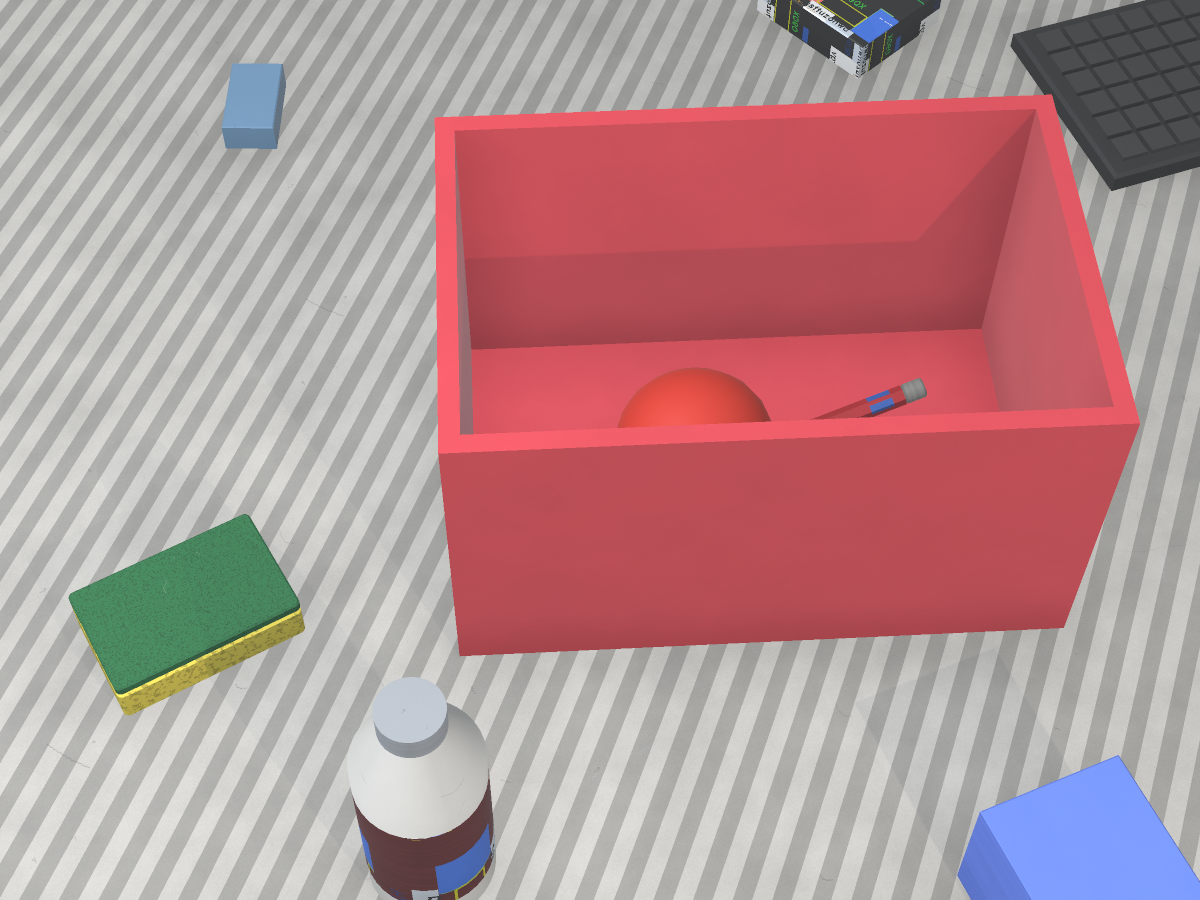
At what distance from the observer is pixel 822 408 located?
3.496 ft

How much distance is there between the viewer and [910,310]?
1.082m

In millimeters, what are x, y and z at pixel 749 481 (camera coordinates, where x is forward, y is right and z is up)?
(871, 65, -14)

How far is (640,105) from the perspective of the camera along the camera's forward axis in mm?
1204

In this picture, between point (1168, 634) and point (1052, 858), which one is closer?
point (1052, 858)

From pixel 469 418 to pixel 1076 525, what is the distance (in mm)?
300

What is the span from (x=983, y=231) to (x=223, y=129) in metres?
0.447

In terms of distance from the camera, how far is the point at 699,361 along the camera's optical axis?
3.557ft

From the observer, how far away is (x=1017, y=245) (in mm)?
1011

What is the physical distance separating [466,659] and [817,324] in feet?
0.901

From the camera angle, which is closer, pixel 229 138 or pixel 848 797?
pixel 848 797

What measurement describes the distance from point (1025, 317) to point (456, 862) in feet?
1.297

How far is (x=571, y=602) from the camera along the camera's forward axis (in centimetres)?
94.4

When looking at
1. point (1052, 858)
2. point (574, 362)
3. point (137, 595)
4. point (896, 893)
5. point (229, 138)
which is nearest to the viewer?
point (1052, 858)

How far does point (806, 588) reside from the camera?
945 millimetres

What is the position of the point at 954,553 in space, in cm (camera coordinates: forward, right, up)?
(92.8, 16.5, -4.8)

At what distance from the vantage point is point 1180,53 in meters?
1.209
